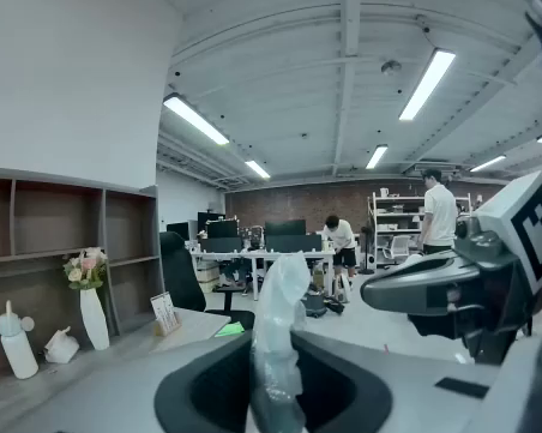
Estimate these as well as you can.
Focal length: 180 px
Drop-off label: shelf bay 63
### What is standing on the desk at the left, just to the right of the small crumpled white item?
A white vase of flowers

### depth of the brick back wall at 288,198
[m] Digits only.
5.31

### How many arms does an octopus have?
An octopus has eight arms.

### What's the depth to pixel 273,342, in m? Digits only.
0.08

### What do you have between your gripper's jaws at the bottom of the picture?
A translucent, crinkled plastic-looking item is between the dark jaws.

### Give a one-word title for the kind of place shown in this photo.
Office

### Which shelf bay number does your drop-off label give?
The label gives shelf bay 63.

